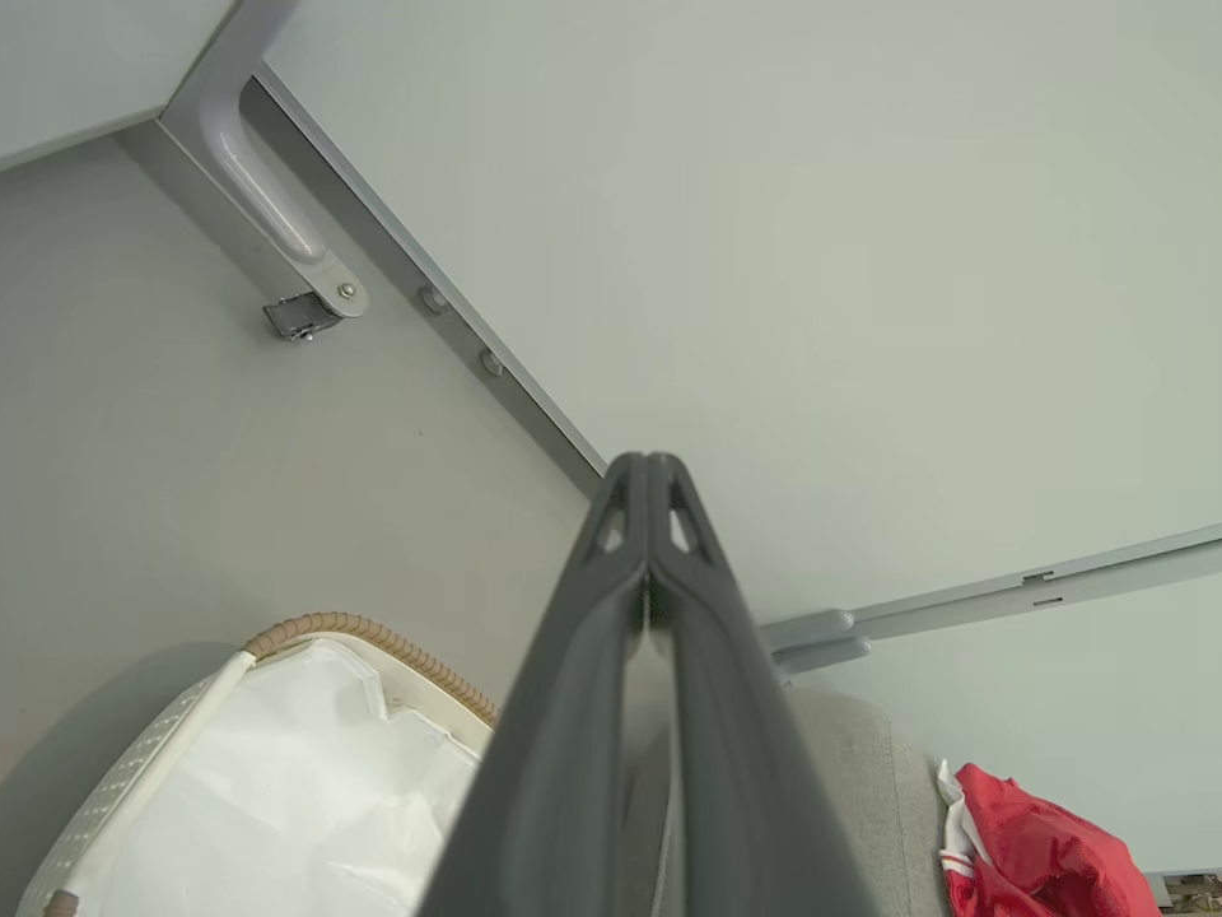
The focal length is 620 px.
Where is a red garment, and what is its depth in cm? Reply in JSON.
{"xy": [1038, 864], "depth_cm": 47.5}
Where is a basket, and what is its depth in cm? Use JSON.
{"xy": [427, 689], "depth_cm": 41.7}
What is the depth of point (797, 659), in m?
0.958
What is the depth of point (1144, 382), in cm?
58.6
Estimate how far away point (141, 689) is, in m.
0.392
